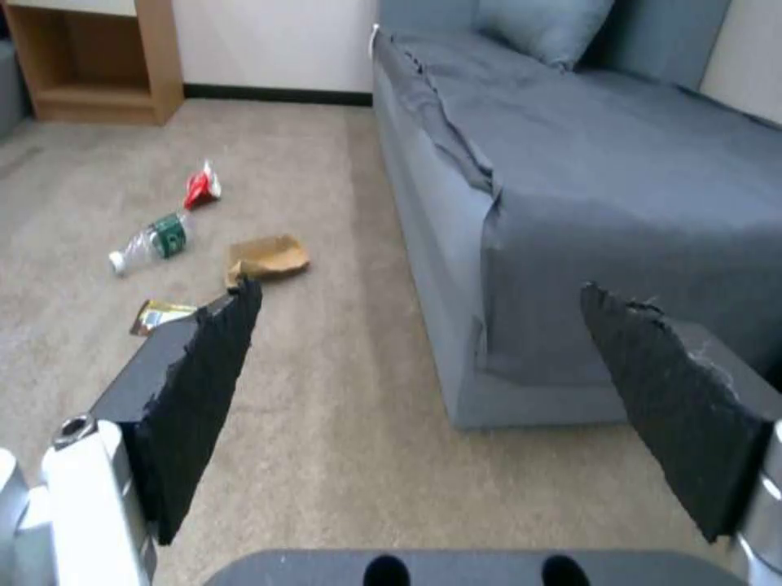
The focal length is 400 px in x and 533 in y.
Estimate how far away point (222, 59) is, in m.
1.681
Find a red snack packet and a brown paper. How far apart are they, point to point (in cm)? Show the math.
Red snack packet: pixel (204, 190), depth ≈ 105.6 cm
Brown paper: pixel (278, 255), depth ≈ 86.2 cm
Offset across the image ≈ 29.3 cm
Depth offset = 105.6 - 86.2 = 19.4 cm
Distance = sqrt(offset across the image^2 + depth offset^2) = sqrt(29.3^2 + 19.4^2) = 35.1 cm
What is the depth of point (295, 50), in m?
1.712
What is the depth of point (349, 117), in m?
1.725
